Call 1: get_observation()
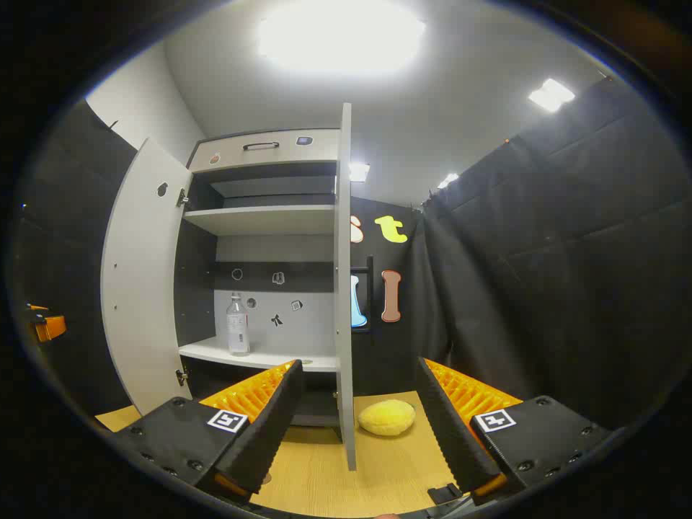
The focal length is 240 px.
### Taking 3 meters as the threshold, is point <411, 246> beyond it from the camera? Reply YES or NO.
NO

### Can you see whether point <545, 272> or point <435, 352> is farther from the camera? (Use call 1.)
point <435, 352>

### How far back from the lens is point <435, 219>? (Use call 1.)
1.51 meters

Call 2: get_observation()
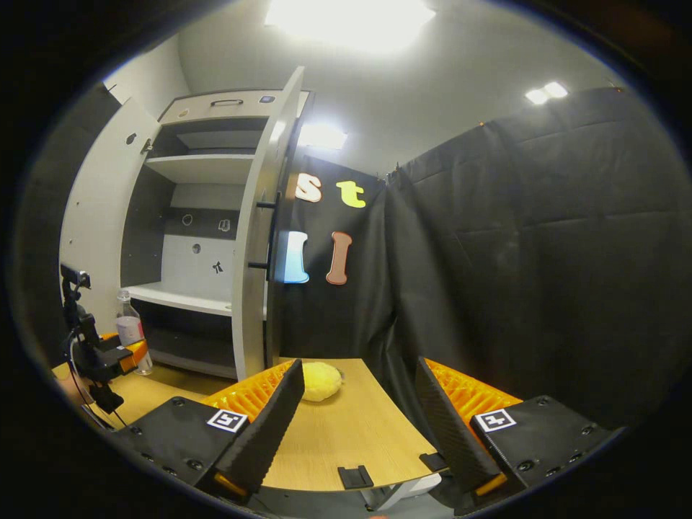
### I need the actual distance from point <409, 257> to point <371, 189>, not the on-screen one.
0.69 meters

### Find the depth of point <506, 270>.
0.71 meters

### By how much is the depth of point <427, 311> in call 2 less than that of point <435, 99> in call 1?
0.36 meters

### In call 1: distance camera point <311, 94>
1.55 meters

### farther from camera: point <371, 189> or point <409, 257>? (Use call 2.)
point <371, 189>

